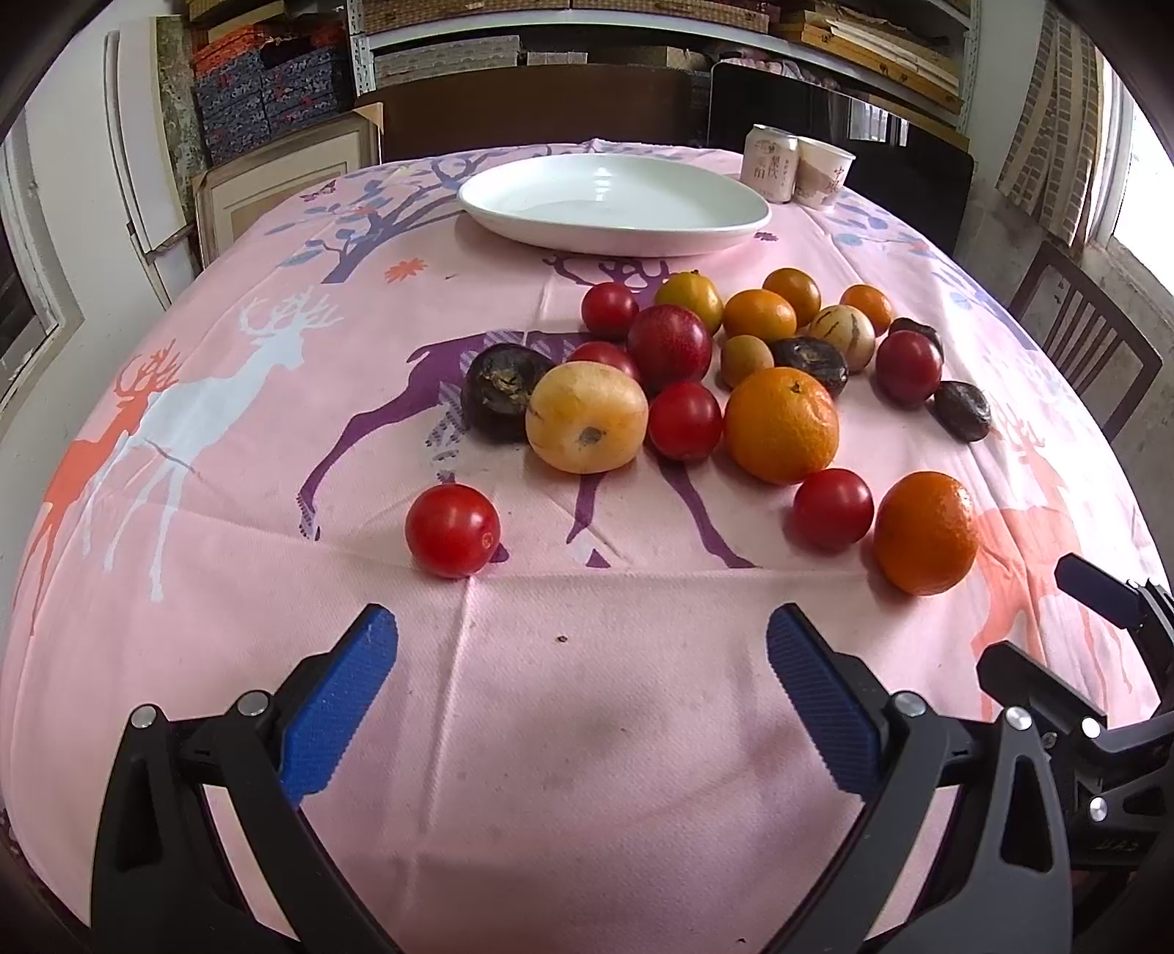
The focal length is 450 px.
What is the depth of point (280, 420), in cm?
18.9
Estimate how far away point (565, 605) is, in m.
0.139
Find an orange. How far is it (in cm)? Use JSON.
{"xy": [780, 415], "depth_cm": 14.5}
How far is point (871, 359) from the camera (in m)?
0.229
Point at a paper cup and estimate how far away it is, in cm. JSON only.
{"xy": [825, 166], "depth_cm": 36.1}
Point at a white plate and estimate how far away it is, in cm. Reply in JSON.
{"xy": [637, 207], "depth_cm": 34.3}
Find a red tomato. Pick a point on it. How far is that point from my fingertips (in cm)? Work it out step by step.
Where the fingertips would meet: pixel (579, 601), depth ~ 13.1 cm
Red tomato: pixel (454, 528), depth ~ 13.0 cm
Forward = object depth - fingertip depth = 13.0 - 13.1 = -0.1 cm
Right of the fingertips ~ -3.7 cm
Down from the fingertips ~ -2.2 cm
Distance = sqrt(forward**2 + right**2 + down**2) = sqrt((-0.1)**2 + (-3.7)**2 + (-2.2)**2) = 4.3 cm
